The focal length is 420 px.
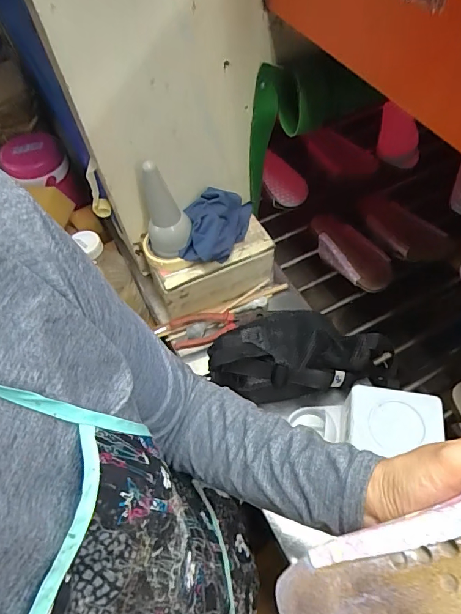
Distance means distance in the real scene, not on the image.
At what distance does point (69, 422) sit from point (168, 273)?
457 mm

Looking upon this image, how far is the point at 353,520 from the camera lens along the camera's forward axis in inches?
10.01

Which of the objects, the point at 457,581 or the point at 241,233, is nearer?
the point at 457,581

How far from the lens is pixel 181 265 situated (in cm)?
65.5

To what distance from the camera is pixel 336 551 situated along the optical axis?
0.753 ft

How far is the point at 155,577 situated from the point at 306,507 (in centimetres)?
10.8

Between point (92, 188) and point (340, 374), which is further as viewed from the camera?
point (92, 188)

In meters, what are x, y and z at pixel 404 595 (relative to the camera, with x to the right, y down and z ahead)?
(0.089, 0.148, 0.207)

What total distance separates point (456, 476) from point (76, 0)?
51.9 centimetres

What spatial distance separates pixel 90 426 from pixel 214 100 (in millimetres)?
503

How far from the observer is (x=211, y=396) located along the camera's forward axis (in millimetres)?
367

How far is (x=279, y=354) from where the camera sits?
0.588m

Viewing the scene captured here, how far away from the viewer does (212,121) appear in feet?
1.991

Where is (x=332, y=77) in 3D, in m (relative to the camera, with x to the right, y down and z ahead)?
(0.143, -0.319, 0.593)

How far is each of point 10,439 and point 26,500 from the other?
2.9cm

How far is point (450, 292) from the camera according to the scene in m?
0.790

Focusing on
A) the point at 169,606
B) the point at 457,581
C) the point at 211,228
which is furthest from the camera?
the point at 211,228

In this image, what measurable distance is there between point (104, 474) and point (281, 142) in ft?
3.184

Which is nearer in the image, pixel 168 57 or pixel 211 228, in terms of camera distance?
pixel 168 57

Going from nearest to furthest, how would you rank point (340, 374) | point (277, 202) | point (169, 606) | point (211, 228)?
1. point (169, 606)
2. point (340, 374)
3. point (211, 228)
4. point (277, 202)

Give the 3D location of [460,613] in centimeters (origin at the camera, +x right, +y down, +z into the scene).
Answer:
(11.0, 14.7, 19.2)

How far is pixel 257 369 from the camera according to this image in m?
0.558

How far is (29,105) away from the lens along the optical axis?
1.014 meters
